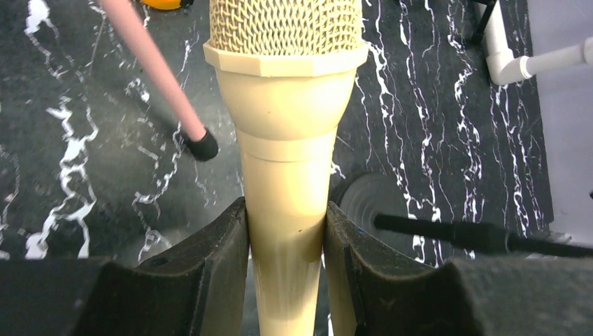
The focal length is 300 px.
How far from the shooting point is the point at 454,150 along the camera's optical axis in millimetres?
429

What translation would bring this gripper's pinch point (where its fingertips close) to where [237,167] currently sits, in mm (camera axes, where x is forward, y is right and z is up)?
(125, -46, 21)

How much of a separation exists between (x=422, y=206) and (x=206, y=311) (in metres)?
0.379

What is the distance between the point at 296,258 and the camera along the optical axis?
0.123 meters

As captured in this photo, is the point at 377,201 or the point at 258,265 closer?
the point at 258,265

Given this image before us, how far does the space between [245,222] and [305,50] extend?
0.070 metres

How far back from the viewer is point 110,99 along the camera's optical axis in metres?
0.228

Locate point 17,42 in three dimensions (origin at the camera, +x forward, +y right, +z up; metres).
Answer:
(0.203, -0.186, 0.087)

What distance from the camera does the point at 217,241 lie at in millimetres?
90

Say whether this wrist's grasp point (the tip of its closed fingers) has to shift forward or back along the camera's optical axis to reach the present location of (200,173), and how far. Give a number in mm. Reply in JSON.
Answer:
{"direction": "forward", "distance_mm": 109}

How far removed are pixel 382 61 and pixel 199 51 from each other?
0.219 meters

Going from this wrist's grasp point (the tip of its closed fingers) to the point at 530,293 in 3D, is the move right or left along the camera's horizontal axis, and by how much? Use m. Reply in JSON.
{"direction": "right", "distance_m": 0.028}

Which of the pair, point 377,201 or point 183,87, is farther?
point 377,201

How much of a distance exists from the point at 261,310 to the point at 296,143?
3.82 inches

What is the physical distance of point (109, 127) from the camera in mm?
227

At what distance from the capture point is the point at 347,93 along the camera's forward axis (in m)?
0.094

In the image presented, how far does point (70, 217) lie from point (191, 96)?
0.421 feet

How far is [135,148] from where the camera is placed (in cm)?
23.5

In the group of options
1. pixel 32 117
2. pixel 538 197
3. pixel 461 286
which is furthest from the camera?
pixel 538 197

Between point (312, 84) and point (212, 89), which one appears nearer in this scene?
point (312, 84)

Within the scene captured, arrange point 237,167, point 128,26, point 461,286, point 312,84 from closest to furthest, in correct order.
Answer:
point 461,286 → point 312,84 → point 128,26 → point 237,167

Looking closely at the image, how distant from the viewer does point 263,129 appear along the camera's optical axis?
0.090 meters

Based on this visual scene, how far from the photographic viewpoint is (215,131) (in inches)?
10.49

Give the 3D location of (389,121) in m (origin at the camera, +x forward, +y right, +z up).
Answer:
(0.368, 0.120, 0.060)

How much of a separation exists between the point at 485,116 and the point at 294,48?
499 mm

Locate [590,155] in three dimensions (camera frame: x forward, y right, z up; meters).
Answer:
(0.530, 0.531, 0.027)

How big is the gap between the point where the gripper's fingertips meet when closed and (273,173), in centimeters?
5.1
